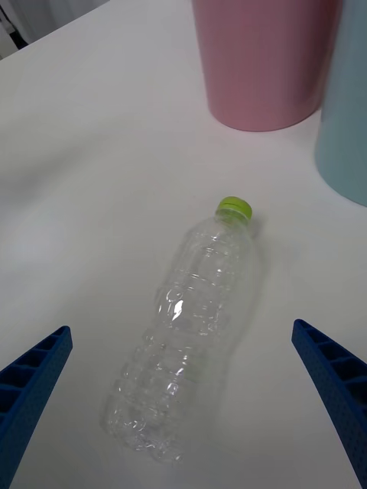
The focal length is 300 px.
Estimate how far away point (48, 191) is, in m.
0.388
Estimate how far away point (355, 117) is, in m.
0.234
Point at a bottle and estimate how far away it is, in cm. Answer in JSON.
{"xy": [154, 401], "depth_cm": 18.9}
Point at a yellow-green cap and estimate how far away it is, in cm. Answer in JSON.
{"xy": [237, 204], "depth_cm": 26.3}
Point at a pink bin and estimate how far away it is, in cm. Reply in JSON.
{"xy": [252, 65], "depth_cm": 30.1}
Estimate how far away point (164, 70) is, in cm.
48.1
